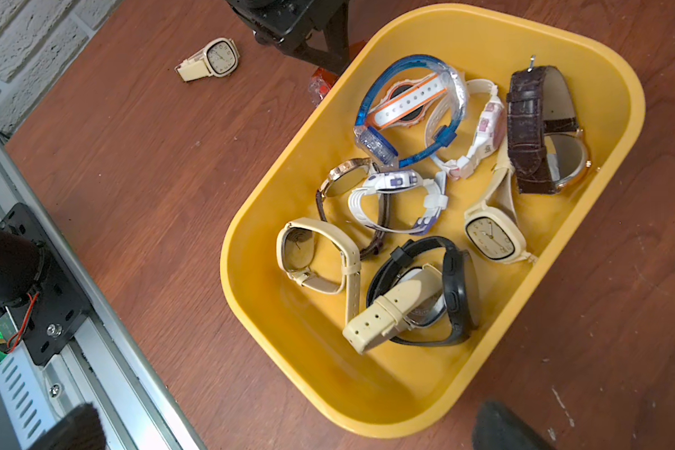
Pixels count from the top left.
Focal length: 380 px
**How long is the yellow tray from one end to the other?**
24.0 cm

**Is the beige watch near (216, 59) or the yellow tray the nearer one?**
The yellow tray

**For my lab report, what is the width of the yellow tray?**
16.6 cm

**Find the distance between the yellow tray near (385, 392) and the brown leather watch near (539, 97).**
18.7 cm

